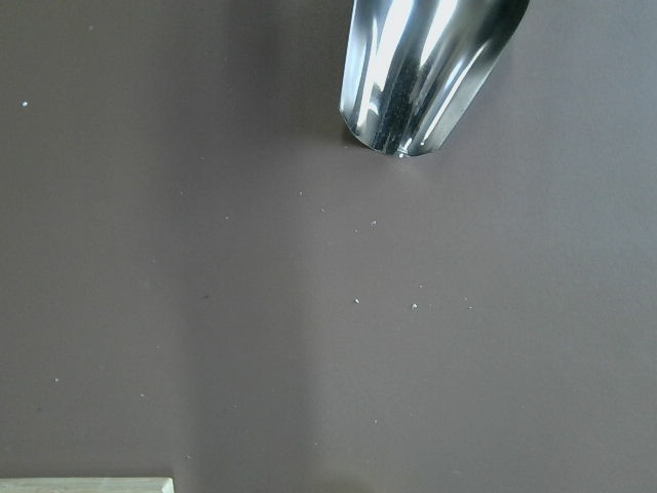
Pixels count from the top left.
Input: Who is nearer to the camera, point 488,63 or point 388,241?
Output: Point 488,63
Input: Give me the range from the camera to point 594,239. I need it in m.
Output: ~0.313 metres
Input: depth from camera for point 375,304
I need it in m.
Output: ~0.328 metres
